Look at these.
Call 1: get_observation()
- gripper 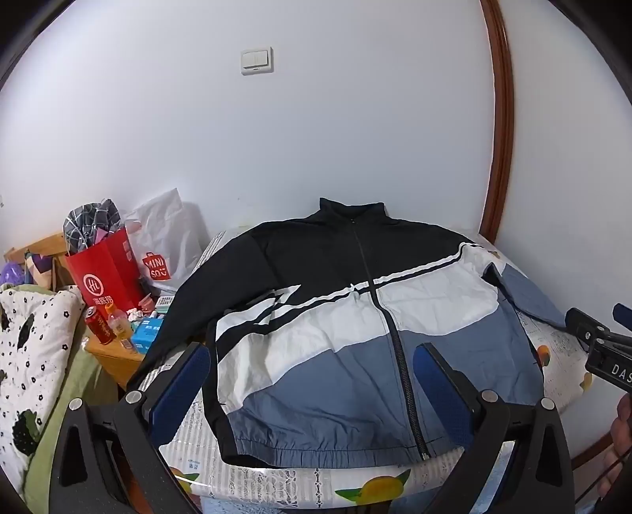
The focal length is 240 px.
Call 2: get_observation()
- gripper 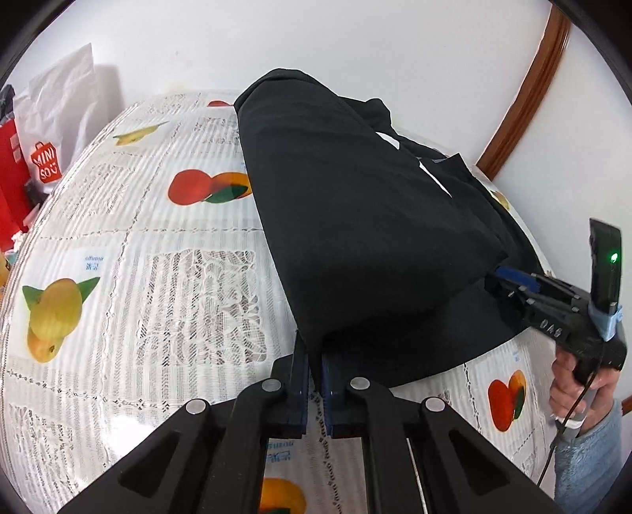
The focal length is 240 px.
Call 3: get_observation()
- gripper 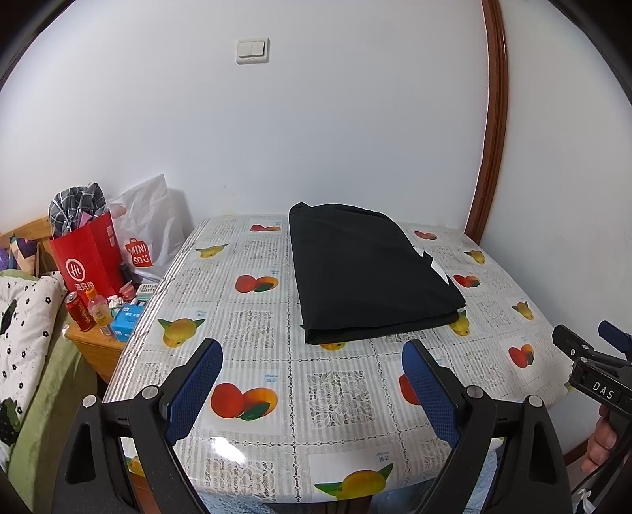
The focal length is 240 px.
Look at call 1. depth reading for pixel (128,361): 20.7 inches
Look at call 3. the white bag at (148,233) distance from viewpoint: 23.3 inches
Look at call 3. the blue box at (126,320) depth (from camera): 18.9 inches
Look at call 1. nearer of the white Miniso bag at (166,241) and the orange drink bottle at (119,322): The orange drink bottle
